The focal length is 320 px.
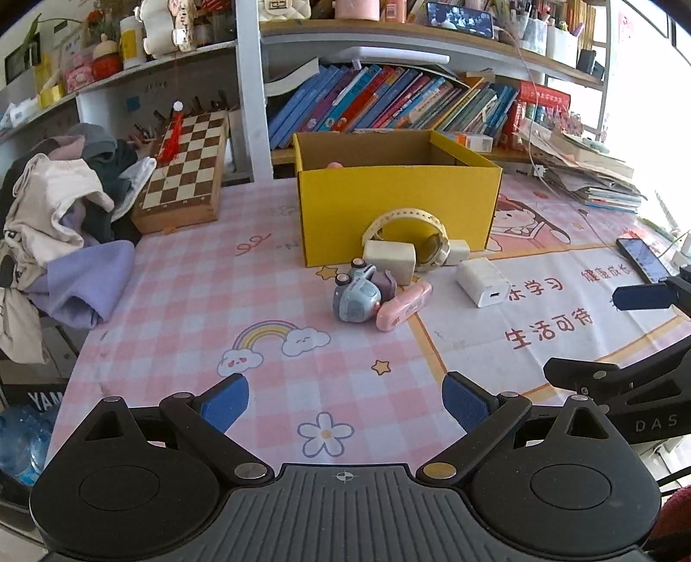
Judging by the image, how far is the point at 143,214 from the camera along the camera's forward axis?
16.94 inches

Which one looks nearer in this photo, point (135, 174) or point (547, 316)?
point (547, 316)

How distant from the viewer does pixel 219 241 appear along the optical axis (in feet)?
1.40

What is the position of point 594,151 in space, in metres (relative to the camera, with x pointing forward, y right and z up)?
(0.511, 0.558, 0.330)

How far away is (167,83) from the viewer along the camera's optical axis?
0.64 metres

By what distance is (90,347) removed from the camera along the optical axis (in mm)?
274

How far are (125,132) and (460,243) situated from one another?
0.89 metres

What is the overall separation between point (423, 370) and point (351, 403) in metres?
0.07

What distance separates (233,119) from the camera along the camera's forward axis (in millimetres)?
580

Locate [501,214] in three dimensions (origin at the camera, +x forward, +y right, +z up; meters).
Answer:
(0.499, 0.268, 0.144)

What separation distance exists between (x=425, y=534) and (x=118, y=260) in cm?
42.3

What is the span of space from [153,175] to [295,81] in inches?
12.84

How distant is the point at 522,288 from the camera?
345 mm

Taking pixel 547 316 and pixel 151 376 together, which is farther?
pixel 547 316

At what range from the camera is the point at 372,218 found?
346 millimetres

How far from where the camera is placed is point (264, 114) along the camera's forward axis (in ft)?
1.73

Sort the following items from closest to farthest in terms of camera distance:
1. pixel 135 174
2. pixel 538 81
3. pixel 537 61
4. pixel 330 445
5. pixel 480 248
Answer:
pixel 330 445, pixel 480 248, pixel 135 174, pixel 537 61, pixel 538 81
